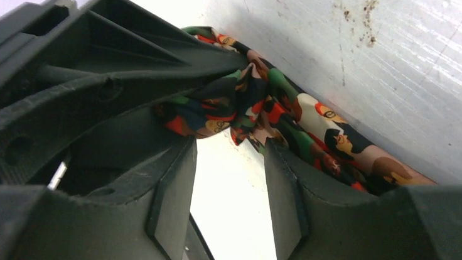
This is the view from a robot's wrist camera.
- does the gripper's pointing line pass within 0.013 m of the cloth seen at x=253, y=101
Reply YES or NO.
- NO.
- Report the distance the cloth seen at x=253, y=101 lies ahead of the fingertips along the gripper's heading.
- Looks like 10 mm.
